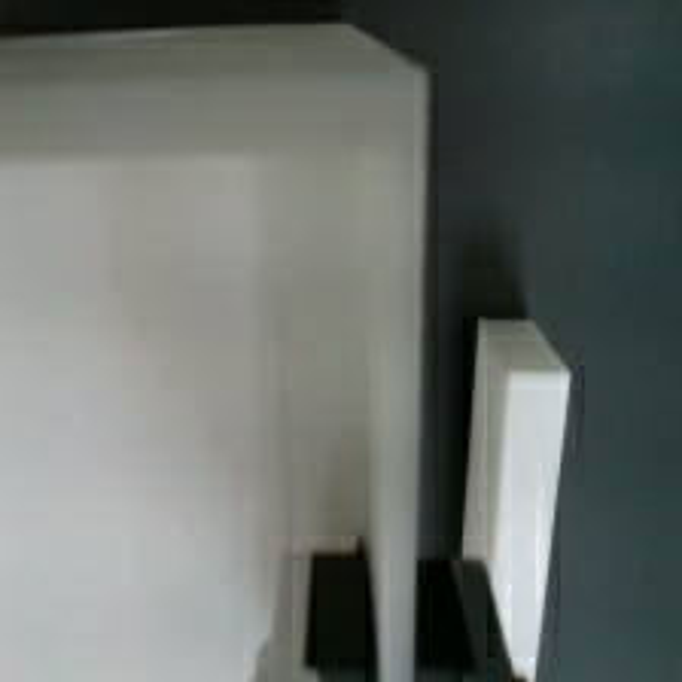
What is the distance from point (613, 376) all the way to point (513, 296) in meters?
0.05

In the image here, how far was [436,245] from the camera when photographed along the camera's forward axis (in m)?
0.16

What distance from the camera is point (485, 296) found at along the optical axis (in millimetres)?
182

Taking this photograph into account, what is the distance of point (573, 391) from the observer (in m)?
0.19

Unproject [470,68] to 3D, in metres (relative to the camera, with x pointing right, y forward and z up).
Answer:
(0.043, 0.165, 0.052)

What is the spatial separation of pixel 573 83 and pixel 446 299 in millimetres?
61

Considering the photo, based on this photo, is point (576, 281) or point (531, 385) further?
point (576, 281)

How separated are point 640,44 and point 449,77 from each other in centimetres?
6.8

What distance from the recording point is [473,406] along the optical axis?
19.0 centimetres

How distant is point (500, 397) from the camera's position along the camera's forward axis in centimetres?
16.5

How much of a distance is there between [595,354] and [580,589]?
0.06 metres

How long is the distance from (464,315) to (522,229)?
2.7 cm

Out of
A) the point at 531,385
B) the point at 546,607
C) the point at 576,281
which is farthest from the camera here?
the point at 546,607

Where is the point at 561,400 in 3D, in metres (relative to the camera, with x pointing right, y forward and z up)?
(0.071, 0.159, -0.012)

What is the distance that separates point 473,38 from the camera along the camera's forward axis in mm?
164

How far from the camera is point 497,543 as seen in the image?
0.17 metres

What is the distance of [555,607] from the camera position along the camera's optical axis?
21.3cm

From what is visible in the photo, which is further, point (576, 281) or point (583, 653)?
point (583, 653)

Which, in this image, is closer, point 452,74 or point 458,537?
point 452,74

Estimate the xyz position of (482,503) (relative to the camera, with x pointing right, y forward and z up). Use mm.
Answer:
(51, 181, -36)

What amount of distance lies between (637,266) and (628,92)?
38mm

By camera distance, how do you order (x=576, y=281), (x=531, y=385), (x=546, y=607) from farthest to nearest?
(x=546, y=607) > (x=576, y=281) > (x=531, y=385)

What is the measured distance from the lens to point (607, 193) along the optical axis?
0.583 feet
